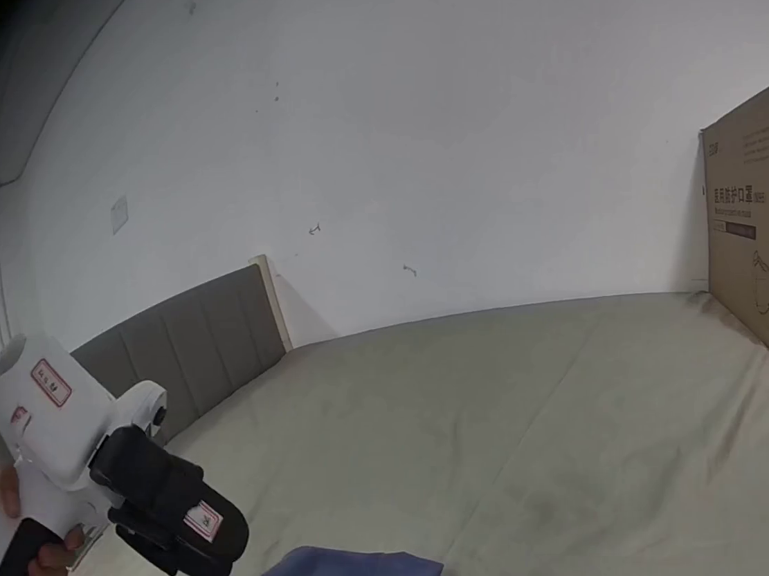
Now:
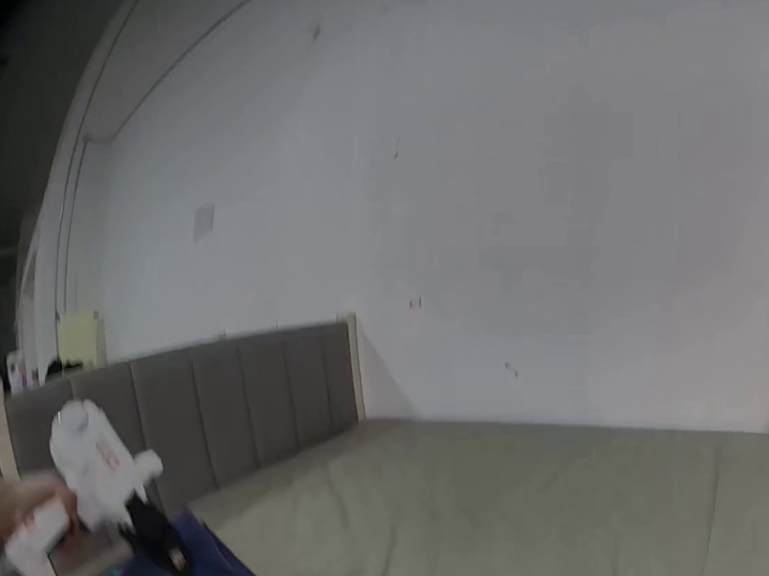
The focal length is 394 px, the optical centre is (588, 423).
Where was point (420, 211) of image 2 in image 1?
[305, 146]
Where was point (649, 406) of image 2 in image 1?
[544, 281]
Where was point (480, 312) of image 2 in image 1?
[373, 223]
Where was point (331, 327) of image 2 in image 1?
[244, 271]
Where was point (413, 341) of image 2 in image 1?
[319, 266]
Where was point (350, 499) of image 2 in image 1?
[264, 413]
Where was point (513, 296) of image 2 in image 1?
[399, 201]
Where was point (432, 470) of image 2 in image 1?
[335, 373]
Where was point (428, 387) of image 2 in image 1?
[341, 305]
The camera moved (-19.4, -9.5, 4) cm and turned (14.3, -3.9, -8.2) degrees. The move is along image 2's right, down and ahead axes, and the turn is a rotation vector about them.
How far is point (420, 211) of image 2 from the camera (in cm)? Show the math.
Match in image 1: (305, 146)
Lens distortion: too large to triangulate
Depth ≈ 109.7 cm
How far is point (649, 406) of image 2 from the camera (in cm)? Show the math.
Match in image 1: (544, 281)
Lens distortion: small
With the camera's turn undone = (544, 281) rotated by (-14.3, 3.9, 8.2) degrees = (585, 382)
Disparity in x = 585 - 649 = -64 px
Pixels from centre = 585 - 588 = -3 px
Depth = (focal length · move right - pixels from centre · move ahead) / disparity = (394 · (-19.4) - (-3) · 4) / (-64) = (-7643.6 - (-12)) / (-64) = -7631.6 / (-64) = 119.2 cm
